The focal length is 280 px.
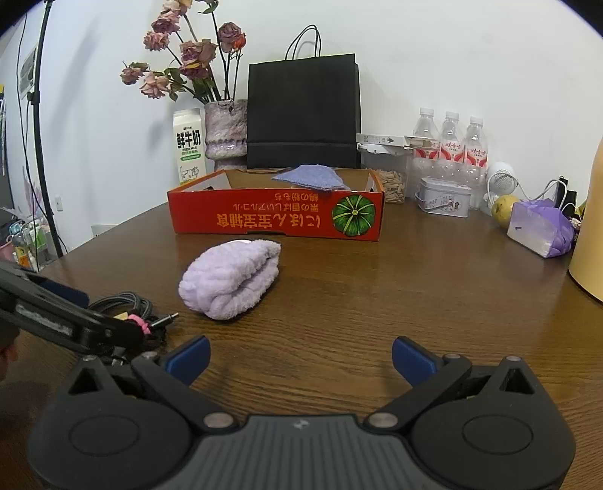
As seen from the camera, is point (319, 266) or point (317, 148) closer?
point (319, 266)

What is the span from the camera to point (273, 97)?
530 millimetres

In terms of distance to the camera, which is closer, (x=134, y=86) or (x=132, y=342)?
(x=132, y=342)

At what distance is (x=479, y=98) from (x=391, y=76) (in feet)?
0.729

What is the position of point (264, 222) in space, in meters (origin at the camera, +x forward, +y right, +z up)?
(0.393, -0.054, 0.070)

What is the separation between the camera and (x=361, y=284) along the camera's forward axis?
11.11 inches

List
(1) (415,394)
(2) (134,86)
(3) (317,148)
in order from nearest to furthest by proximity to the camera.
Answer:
(1) (415,394) → (3) (317,148) → (2) (134,86)

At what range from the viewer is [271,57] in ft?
1.871

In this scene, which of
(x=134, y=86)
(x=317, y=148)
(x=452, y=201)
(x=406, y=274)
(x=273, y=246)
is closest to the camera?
(x=273, y=246)

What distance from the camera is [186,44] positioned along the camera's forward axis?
16.16 inches

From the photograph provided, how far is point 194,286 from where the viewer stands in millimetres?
217

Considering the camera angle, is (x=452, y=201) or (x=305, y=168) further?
(x=452, y=201)

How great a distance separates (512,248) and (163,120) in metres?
0.996

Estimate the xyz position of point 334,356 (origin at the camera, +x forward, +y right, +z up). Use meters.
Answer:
(0.196, 0.023, -0.061)

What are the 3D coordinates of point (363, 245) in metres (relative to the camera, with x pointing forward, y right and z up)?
(0.368, 0.082, 0.036)

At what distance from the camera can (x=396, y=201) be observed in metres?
0.564

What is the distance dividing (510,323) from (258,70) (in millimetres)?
658

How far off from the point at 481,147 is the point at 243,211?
532 millimetres

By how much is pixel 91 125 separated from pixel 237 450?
135.3 cm

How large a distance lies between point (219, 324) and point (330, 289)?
0.112 meters

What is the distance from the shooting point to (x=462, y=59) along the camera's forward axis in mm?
434

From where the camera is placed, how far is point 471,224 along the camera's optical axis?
0.464m

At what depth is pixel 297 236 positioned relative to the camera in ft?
1.301
